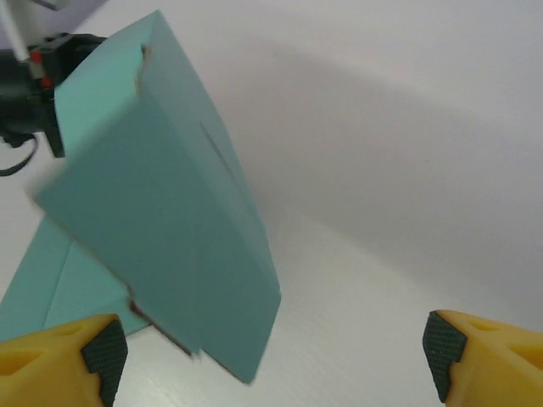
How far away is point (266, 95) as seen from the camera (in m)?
0.377

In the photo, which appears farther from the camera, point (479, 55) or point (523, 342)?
point (479, 55)

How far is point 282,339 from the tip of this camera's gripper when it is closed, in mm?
181

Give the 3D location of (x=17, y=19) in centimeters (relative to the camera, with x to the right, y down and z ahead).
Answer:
(-14.8, -10.6, 19.0)

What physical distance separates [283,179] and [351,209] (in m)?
0.073

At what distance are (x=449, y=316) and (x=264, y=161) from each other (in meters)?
0.268

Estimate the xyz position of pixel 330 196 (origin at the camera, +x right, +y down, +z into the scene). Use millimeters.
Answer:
(52, -6, 301)

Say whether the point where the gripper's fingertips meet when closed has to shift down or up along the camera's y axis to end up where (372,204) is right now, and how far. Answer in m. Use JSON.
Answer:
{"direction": "up", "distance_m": 0.034}

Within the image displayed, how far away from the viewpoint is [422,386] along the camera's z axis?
0.726 feet

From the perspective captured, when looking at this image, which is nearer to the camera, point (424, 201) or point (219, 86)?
point (424, 201)

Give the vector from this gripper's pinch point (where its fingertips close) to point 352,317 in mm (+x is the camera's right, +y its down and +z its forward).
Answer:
(59, 52, 159)

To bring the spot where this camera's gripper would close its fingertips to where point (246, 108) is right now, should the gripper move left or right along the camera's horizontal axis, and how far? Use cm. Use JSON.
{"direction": "left", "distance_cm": 3.2}

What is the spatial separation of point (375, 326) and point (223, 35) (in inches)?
15.94

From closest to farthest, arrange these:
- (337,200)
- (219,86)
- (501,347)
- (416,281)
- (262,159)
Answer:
(501,347), (416,281), (337,200), (262,159), (219,86)

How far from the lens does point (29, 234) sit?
1.270 ft

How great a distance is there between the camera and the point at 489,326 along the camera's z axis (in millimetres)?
80

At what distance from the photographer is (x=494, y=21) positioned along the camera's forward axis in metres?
0.333

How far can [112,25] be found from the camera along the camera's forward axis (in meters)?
0.545

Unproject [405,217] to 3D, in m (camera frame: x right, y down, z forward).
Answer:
(0.109, 0.012, 0.274)

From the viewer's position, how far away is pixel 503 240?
0.805 ft

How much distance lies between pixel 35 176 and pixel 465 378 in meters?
0.506

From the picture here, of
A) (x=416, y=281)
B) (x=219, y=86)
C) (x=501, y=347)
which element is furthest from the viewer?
(x=219, y=86)

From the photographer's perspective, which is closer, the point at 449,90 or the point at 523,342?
the point at 523,342

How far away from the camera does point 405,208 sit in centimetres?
27.7

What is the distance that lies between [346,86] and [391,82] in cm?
4.5

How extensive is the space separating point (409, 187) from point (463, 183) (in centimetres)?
4.2

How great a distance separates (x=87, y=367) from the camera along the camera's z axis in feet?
0.252
